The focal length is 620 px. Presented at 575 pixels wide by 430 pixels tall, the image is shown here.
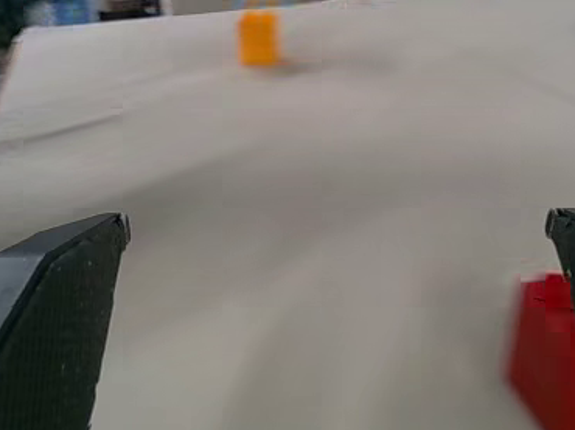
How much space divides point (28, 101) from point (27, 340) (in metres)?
0.456

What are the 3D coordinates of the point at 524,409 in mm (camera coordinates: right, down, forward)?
(75, 61, 193)

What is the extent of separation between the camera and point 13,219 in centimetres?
32.6

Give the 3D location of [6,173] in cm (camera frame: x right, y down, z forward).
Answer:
(-16.9, -2.6, 37.3)

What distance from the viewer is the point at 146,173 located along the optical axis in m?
0.363

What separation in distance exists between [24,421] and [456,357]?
17.3 cm

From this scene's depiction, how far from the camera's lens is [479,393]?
20.0 centimetres

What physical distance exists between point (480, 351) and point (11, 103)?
405 millimetres

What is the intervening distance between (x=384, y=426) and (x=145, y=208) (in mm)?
183

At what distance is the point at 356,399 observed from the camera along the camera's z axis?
20.2cm

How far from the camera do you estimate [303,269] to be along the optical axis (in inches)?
10.49

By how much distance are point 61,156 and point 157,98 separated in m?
0.110

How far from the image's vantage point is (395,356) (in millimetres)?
217

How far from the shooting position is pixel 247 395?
20.7 centimetres

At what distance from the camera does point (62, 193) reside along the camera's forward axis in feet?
1.136

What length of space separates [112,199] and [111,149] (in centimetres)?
6.9

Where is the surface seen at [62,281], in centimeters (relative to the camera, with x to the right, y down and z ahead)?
(-2.8, 0.8, 7.8)

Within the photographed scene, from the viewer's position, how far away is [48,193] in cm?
34.8
